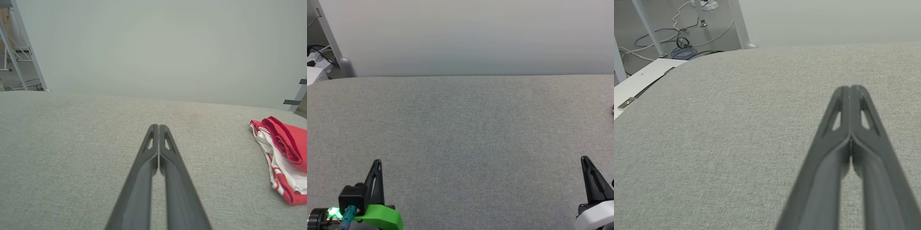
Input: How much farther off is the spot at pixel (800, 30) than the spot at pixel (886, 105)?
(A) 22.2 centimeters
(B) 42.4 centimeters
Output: B
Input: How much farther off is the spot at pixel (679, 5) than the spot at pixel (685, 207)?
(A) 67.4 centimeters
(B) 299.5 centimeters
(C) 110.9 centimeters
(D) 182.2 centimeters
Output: D
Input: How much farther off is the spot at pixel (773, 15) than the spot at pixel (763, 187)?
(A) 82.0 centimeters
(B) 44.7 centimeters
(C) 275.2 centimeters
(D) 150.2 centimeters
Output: B
